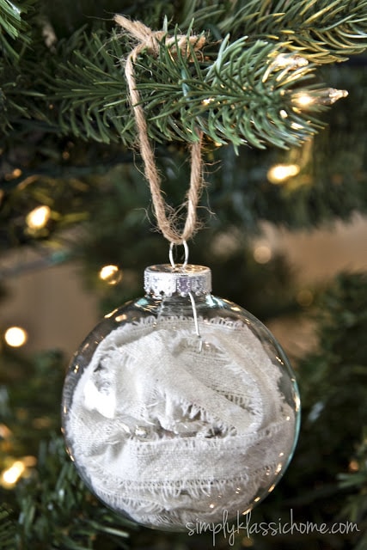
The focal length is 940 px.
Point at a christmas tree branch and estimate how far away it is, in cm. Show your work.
Pixel: (191, 94)
Opposite edges: (54, 91), (330, 101)
Size in the image = sqrt((330 - 54)^2 + (101 - 91)^2) = 276 px
Physical size: about 8.0 cm
Distance from the camera = focal length * physical size / size in the image = 940 * 8.0 / 276 = 27.2 cm
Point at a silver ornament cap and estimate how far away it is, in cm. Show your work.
Pixel: (177, 279)
Opposite edges: (144, 280), (211, 279)
Size in the image = sqrt((211 - 144)^2 + (280 - 279)^2) = 67 px
Physical size: about 2.1 cm
Distance from the camera = focal length * physical size / size in the image = 940 * 2.1 / 67 = 29.5 cm
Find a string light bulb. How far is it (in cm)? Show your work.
Pixel: (318, 97)
Opposite edges: (292, 100), (347, 93)
Size in the image = sqrt((347 - 292)^2 + (100 - 93)^2) = 55 px
Physical size: about 1.5 cm
Distance from the camera = focal length * physical size / size in the image = 940 * 1.5 / 55 = 25.6 cm
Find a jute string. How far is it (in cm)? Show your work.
Pixel: (143, 139)
Opposite edges: (140, 22), (180, 242)
Size in the image = sqrt((180 - 140)^2 + (242 - 22)^2) = 224 px
Physical size: about 7.1 cm
Distance from the camera = focal length * physical size / size in the image = 940 * 7.1 / 224 = 29.8 cm
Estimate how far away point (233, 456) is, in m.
0.289
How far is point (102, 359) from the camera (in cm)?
30.2
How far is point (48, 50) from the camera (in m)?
0.314
